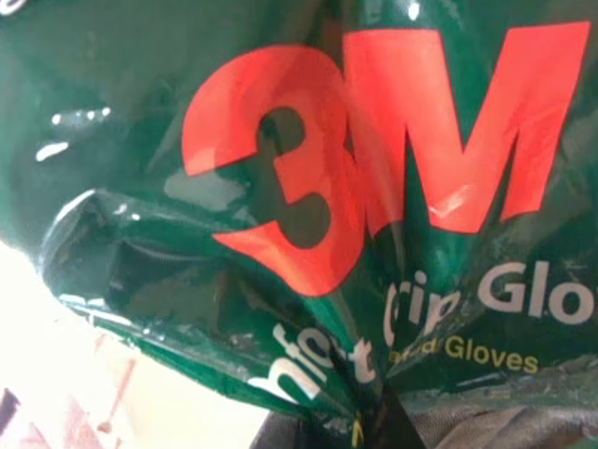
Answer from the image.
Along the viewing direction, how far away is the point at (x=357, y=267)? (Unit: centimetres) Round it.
8cm.
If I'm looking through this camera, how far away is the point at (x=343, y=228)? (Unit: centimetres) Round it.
8cm.
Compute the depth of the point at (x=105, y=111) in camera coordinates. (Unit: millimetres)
70mm.
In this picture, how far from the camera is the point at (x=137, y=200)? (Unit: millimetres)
73mm.
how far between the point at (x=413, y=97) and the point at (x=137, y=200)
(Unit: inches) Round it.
2in.
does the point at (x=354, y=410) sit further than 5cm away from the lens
Yes.
